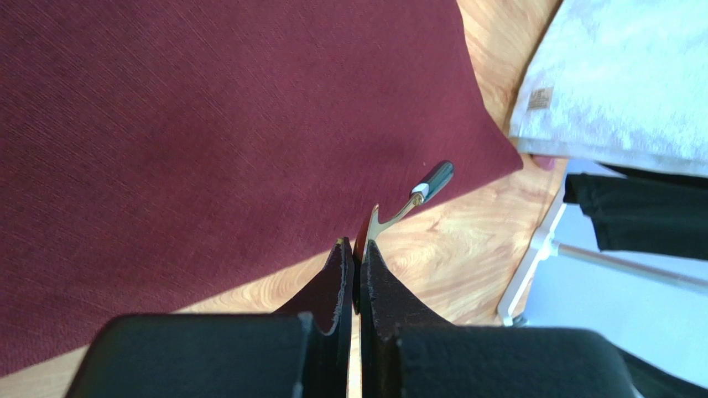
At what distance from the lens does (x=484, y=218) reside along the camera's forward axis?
47.0 centimetres

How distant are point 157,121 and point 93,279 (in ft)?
0.235

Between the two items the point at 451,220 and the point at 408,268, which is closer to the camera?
the point at 408,268

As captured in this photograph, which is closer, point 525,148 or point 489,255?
point 525,148

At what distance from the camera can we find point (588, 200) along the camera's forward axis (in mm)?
332

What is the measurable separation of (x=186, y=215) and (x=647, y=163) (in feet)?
1.289

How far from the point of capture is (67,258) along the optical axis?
14.0cm

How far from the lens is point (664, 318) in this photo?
2.021ft

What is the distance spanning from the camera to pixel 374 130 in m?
0.258

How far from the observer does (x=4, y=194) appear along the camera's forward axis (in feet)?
0.403

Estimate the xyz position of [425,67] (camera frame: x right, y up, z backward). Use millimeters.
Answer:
(53, 108, -285)

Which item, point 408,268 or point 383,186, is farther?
point 408,268

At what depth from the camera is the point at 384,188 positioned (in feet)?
0.920

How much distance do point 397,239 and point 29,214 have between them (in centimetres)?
24.8

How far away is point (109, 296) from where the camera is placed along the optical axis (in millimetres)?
156

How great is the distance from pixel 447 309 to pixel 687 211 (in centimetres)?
25.9

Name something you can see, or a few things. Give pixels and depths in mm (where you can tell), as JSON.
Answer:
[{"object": "thin green-handled utensil", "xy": [420, 192]}, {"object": "maroon cloth napkin", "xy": [208, 124], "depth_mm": 168}]

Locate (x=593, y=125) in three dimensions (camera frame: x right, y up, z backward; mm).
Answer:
(240, 79, -364)
